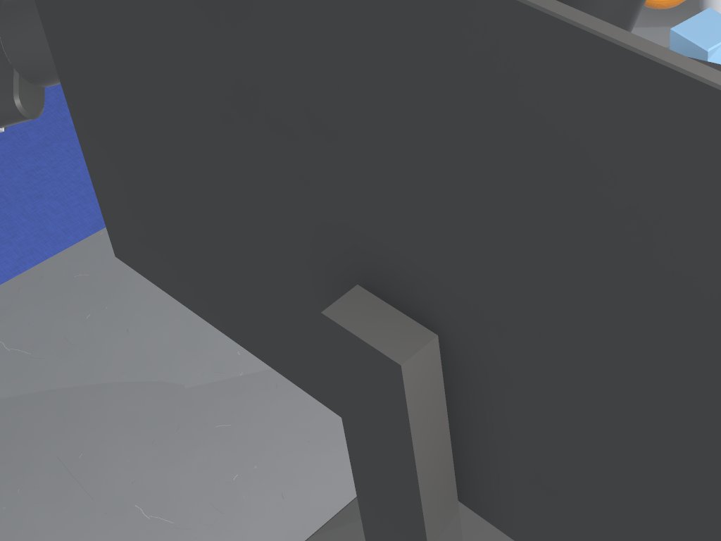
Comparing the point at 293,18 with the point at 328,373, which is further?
the point at 328,373

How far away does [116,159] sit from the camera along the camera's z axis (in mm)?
897

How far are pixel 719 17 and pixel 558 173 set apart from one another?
0.748 m

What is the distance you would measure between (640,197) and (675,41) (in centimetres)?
75.8

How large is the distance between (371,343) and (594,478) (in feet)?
0.399

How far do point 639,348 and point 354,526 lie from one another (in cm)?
41.5

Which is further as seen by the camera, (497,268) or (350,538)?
(350,538)

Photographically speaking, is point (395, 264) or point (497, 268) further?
point (395, 264)

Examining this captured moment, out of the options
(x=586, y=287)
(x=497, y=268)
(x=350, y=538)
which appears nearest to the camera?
(x=586, y=287)

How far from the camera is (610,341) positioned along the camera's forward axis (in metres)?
0.622

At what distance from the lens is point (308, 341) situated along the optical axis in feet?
2.759

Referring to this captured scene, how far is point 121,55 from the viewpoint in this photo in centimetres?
81.1

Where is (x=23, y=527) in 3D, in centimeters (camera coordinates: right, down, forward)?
(-22.7, 17.3, 103.0)

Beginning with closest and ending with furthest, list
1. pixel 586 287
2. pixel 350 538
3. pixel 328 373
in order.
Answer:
pixel 586 287
pixel 328 373
pixel 350 538

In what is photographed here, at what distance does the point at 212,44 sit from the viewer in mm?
729

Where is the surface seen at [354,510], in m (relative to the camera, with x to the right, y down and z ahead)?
(-0.004, 0.156, 0.994)

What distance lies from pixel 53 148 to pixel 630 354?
206.7cm

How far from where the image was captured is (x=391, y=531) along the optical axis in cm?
83.5

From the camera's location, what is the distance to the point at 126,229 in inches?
37.34

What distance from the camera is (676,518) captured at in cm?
66.1

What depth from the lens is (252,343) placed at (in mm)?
902

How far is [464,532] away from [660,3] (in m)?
0.583

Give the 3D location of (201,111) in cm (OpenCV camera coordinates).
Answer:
(-8.1, -8.1, 77.9)
